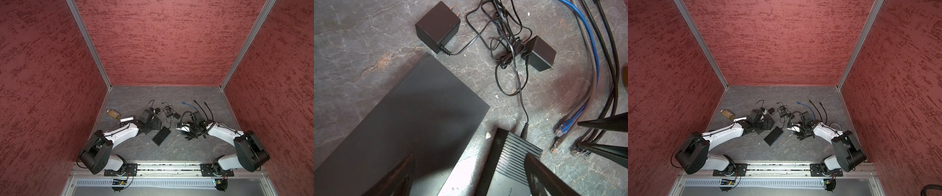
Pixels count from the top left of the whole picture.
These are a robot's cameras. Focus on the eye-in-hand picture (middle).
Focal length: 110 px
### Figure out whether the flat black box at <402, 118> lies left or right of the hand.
Left.

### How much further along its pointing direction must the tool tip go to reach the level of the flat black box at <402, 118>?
33 mm.

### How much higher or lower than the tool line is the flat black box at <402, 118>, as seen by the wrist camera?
Up by 17 mm.

